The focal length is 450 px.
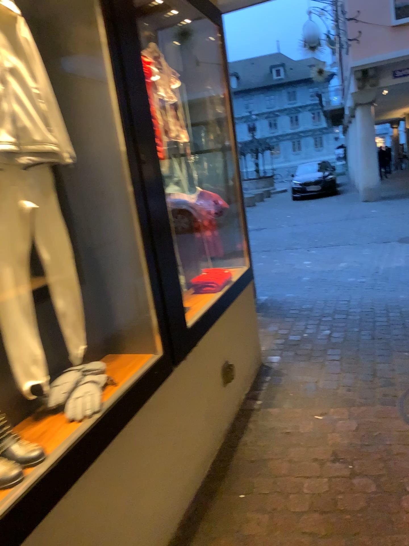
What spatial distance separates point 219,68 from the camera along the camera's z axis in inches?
162

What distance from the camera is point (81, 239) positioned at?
1594 millimetres

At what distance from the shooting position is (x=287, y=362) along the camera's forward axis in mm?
3055

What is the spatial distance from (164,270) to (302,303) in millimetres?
2772

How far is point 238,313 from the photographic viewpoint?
2.52 m

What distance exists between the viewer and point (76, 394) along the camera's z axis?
1.38 metres

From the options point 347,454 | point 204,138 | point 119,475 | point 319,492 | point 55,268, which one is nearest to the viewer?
point 119,475

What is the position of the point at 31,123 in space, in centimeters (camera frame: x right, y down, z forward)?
(-52, -43, 136)

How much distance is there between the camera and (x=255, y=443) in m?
2.19

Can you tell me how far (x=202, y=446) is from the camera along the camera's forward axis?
6.58ft

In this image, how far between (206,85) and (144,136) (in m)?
2.45

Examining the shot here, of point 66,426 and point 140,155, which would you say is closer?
point 66,426

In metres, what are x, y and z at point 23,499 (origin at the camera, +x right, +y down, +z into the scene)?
(-0.41, 0.53, 1.02)

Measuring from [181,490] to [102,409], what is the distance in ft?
2.15

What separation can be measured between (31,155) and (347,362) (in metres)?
2.32

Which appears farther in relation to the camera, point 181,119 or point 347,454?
point 181,119

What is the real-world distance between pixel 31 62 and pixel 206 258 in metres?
1.72

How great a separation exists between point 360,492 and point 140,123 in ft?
5.45

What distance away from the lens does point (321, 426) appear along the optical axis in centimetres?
225

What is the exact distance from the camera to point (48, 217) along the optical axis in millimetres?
1462

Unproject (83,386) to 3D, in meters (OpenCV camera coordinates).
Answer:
(-0.38, 0.38, 1.44)

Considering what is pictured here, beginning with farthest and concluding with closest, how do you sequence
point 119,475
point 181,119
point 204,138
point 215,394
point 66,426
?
point 204,138, point 181,119, point 215,394, point 119,475, point 66,426
